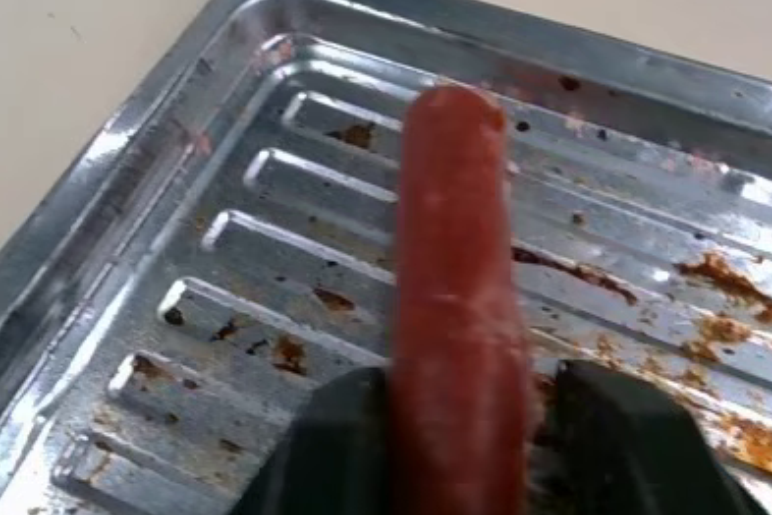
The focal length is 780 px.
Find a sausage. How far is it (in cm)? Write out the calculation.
Position in the image: (462, 403)
Edges: (393, 442), (525, 442)
Span in pixels = 525 − 393 = 132 px
Actual span ≈ 1.5 cm
Depth = focal length × actual span ÷ span in pixels = 780 × 1.5 ÷ 132 = 8.9 cm
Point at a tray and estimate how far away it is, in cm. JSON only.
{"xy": [26, 498], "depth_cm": 9.7}
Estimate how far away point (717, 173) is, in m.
0.12
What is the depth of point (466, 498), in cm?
8.2
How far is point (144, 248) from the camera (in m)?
0.11
